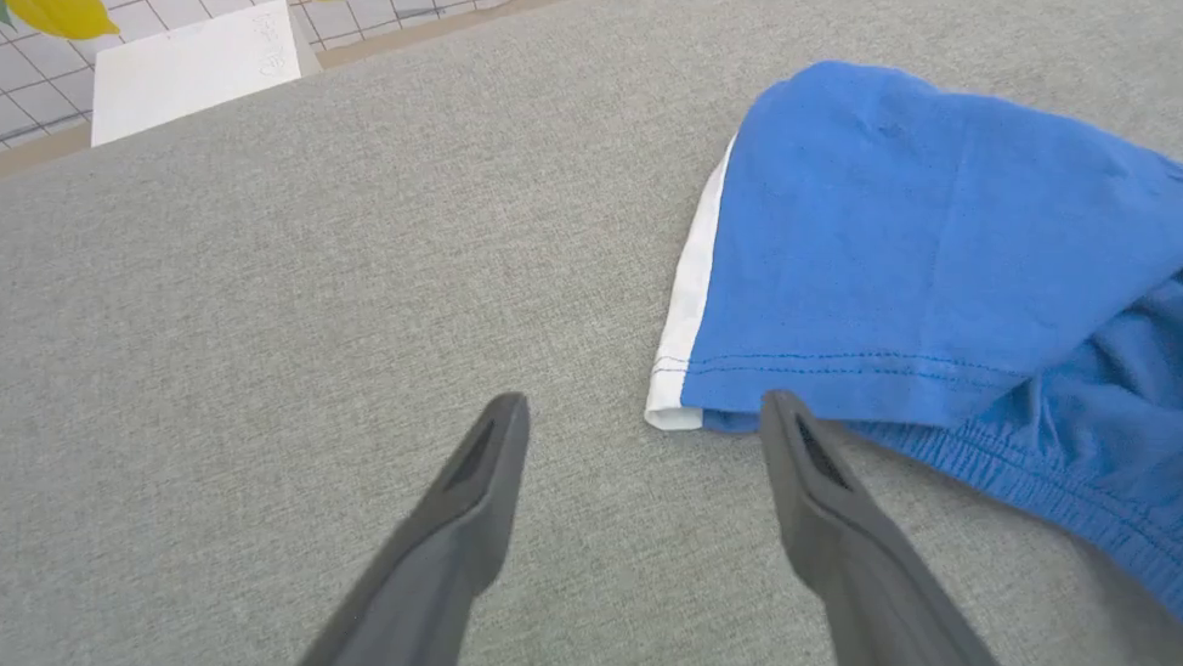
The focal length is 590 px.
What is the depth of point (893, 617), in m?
0.065
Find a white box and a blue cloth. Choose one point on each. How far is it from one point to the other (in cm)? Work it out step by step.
White box: pixel (181, 71), depth ≈ 61.8 cm
Blue cloth: pixel (1024, 298), depth ≈ 16.8 cm
Gap in the image plane ≈ 65.9 cm
Depth gap = 61.8 − 16.8 = 45.0 cm
Straight-line distance = √(gap in the image plane² + depth gap²) = √(65.9² + 45.0²) = 79.8 cm
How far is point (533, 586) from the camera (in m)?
0.176
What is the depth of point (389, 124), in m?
0.266
